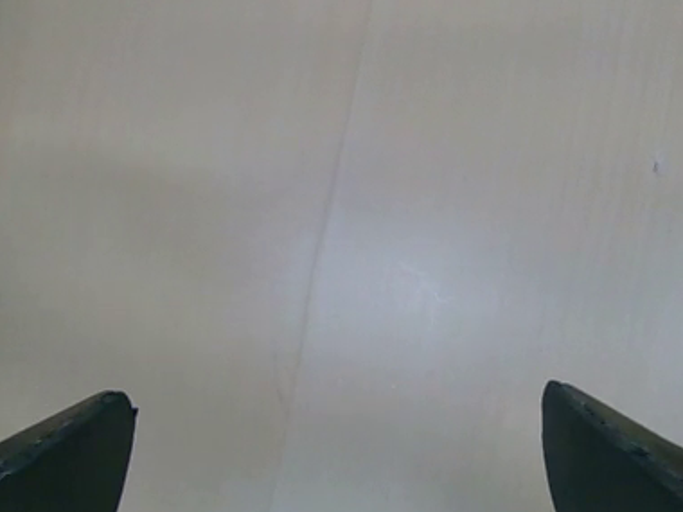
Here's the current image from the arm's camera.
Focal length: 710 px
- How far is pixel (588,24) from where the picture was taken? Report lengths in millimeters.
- 299 mm
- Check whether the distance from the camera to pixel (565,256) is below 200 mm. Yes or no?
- no
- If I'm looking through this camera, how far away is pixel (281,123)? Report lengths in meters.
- 0.337 m
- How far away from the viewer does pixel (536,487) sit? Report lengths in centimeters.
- 27.7 cm
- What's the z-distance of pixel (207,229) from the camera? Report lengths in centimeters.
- 34.2 cm
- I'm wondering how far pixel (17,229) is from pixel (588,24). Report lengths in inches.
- 12.0 in
